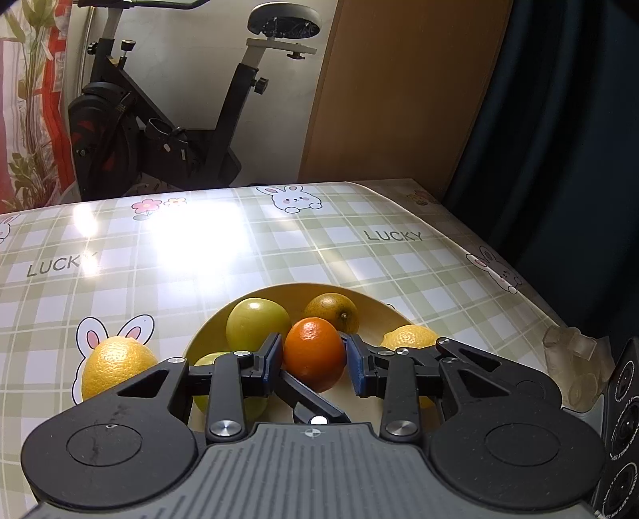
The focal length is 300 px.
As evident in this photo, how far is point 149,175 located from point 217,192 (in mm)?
809

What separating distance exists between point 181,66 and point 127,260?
1.088 m

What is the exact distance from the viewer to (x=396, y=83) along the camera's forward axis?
441 millimetres

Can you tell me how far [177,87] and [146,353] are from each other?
4.003 ft

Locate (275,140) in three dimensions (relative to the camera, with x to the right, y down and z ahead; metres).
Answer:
(-0.161, -0.561, 1.207)

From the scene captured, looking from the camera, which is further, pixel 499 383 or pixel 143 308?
pixel 143 308

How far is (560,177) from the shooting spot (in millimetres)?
324

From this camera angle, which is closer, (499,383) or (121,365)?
(499,383)

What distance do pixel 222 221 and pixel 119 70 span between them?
87.5cm

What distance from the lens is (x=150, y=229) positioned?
11.64 inches

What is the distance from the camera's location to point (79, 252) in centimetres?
24.6

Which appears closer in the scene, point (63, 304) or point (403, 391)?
point (403, 391)

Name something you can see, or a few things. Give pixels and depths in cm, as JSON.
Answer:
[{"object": "wooden panel", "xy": [390, 99], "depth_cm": 46.3}, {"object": "lemon", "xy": [408, 337], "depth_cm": 18.7}, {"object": "checked tablecloth", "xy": [200, 256], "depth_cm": 28.2}, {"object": "tan plate", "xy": [372, 315], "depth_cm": 24.1}, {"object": "exercise bike", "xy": [171, 132], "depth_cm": 64.9}]

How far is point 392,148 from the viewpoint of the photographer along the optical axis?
0.528m

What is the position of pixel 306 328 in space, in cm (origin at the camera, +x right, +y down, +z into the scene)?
(-0.3, 2.9, 14.9)

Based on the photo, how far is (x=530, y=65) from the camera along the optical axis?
1.087ft

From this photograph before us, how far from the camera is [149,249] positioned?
273mm

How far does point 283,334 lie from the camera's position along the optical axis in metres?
0.190
